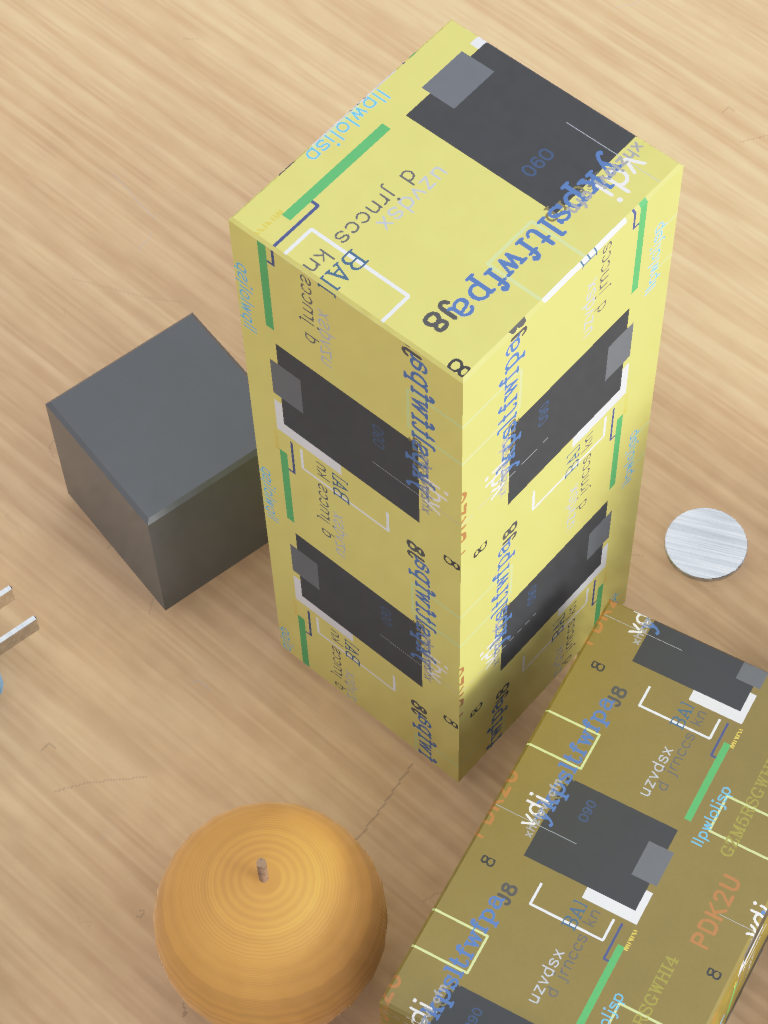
Can you tell if the coin at 705,544 is more than 130 cm away from the camera?
Answer: no
Compared with the spot at 137,979, is the spot at 389,398 closer to the camera?
Answer: yes
How far does the camera sit from the box at 454,386? (in centimetres)
Answer: 51.1 cm
